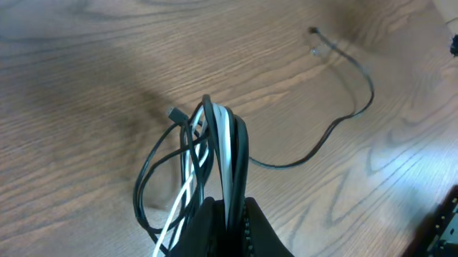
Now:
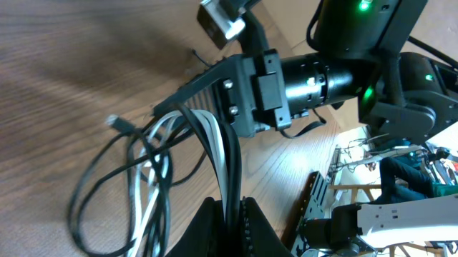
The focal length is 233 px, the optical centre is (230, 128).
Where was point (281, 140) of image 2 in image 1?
[416, 139]
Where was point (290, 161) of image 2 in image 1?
[426, 165]
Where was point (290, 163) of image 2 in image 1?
[427, 167]
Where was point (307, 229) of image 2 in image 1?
[443, 253]
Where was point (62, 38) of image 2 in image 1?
[206, 21]
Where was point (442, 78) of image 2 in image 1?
moved
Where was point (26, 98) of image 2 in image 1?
[179, 73]
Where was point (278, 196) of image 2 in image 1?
[405, 203]
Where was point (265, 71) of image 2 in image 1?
moved
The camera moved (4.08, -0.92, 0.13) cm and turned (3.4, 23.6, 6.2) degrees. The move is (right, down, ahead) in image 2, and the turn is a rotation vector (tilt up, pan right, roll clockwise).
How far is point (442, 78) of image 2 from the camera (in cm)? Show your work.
Match in image 1: it moved, so can't triangulate
Depth by eye: about 22.1 cm
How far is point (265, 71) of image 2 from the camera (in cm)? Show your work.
Match in image 1: it moved, so can't triangulate
Depth by eye: about 18.0 cm
